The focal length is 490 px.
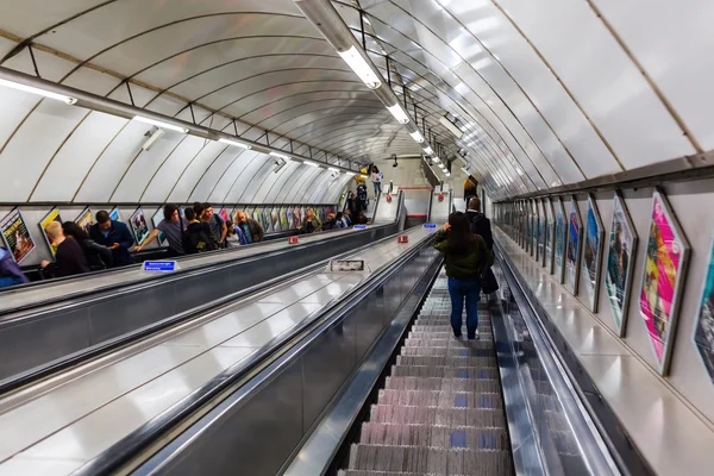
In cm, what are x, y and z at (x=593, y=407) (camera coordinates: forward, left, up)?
(235, -113, -81)

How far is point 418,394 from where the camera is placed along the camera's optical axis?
15.8ft

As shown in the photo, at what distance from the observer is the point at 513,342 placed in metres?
5.43

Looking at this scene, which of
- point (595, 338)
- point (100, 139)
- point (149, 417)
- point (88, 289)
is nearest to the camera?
point (149, 417)

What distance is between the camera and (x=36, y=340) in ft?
14.9

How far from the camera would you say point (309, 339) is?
3.49 m

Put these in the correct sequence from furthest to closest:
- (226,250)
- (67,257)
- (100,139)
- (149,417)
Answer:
(100,139) → (226,250) → (67,257) → (149,417)

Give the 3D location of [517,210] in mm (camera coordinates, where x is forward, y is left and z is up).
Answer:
(14867, -4834, 845)

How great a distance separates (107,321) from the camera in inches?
217

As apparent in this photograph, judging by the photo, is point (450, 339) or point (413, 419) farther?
point (450, 339)

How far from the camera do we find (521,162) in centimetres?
925

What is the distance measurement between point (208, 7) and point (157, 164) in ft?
25.8

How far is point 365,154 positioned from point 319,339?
3161cm

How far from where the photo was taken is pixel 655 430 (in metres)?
2.31

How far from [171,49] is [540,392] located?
973 centimetres

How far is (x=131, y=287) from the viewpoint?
592 cm

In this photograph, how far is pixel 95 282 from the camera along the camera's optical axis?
5945 millimetres

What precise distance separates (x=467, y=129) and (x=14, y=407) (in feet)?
47.0

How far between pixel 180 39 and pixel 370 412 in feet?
27.6

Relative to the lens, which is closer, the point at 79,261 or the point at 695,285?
the point at 695,285

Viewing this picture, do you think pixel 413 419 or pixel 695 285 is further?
pixel 413 419

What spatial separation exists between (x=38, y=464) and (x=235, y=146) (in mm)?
17964

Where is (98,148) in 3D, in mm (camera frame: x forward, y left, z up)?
(12547, 6597, 2290)
